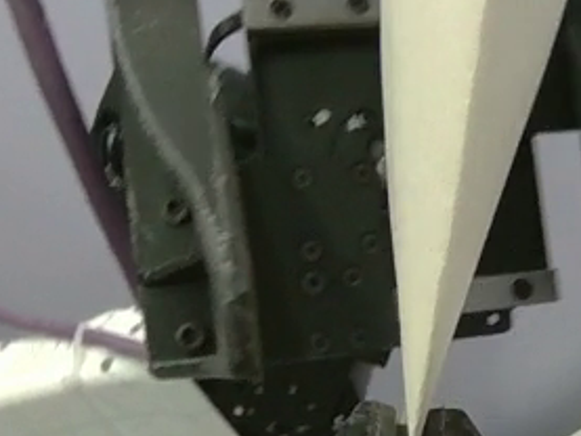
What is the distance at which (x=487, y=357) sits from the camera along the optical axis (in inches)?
30.64

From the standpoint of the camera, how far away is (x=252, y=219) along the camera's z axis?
23.0cm

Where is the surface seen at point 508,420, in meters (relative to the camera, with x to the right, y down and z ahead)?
(0.201, 0.185, 0.805)

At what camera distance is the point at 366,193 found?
23.2cm

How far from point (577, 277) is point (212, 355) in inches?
22.93

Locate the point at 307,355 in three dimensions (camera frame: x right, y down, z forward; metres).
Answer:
(0.005, 0.034, 0.223)

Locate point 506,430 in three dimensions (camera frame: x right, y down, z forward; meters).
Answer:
(0.200, 0.196, 0.810)

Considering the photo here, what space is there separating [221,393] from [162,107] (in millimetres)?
192

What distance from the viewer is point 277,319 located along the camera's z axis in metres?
0.225

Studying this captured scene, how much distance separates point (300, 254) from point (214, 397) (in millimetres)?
162

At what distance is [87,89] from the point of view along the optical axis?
2.252ft

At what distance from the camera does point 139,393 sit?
39.7 centimetres

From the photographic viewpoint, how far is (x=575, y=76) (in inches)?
8.70

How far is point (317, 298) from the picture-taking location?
8.87 inches

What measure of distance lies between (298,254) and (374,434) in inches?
4.20

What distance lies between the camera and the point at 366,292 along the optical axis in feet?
0.740
